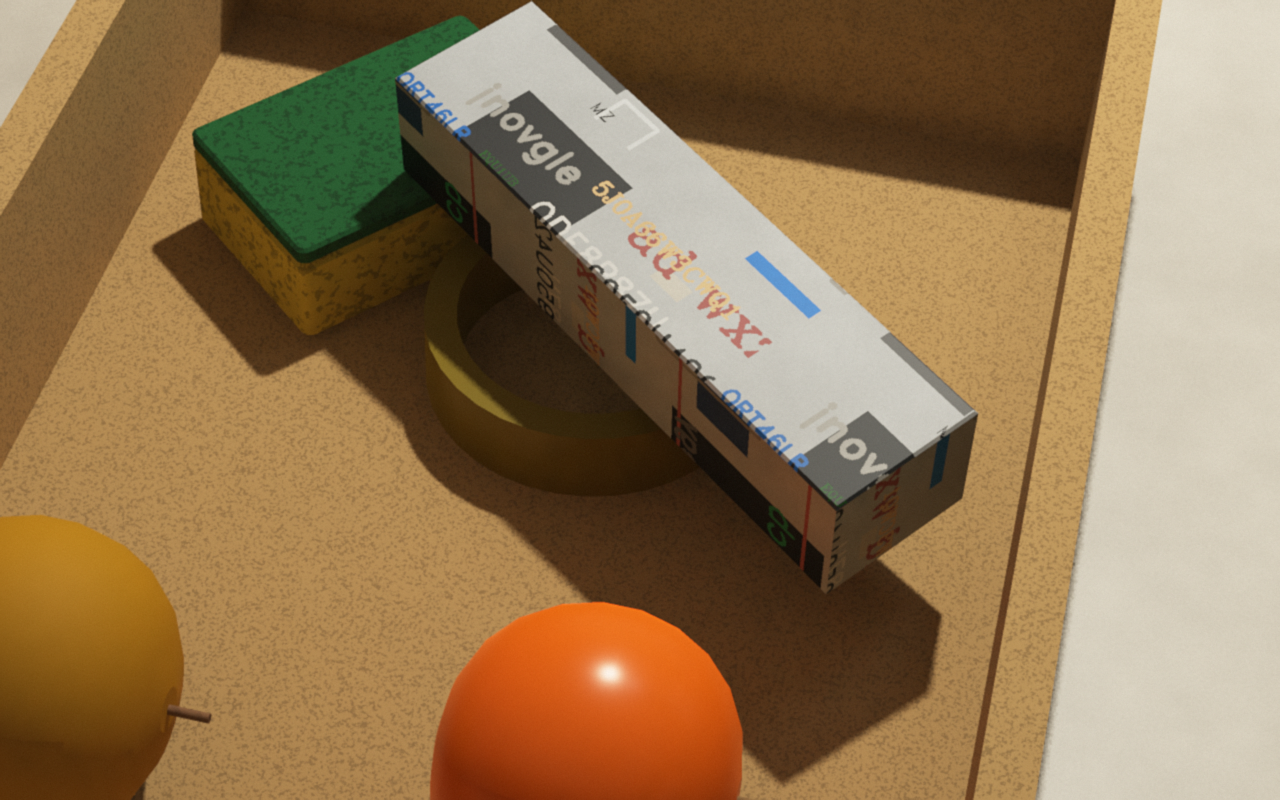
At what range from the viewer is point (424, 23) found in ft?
2.789

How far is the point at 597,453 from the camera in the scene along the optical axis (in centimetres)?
71.7

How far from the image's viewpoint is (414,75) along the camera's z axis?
0.731 m

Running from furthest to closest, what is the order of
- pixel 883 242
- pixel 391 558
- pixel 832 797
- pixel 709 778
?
pixel 883 242, pixel 391 558, pixel 832 797, pixel 709 778

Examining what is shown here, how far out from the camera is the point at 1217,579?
0.723 meters

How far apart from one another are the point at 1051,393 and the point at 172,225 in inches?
11.05

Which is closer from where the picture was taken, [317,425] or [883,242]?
[317,425]

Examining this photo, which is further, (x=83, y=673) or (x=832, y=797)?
(x=832, y=797)

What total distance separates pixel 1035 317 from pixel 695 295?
0.463 feet

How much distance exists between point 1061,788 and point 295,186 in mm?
272

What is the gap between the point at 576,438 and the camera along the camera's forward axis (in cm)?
71.2

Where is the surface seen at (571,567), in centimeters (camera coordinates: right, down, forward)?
(-1.8, 4.5, 71.3)

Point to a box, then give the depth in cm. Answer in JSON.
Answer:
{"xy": [686, 295], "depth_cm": 68.6}

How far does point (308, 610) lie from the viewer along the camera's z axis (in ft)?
2.297

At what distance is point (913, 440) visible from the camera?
659mm

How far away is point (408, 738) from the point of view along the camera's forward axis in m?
0.674

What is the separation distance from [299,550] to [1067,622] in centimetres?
20.7

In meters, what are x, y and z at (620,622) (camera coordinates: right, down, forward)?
(-0.004, 0.051, 0.609)
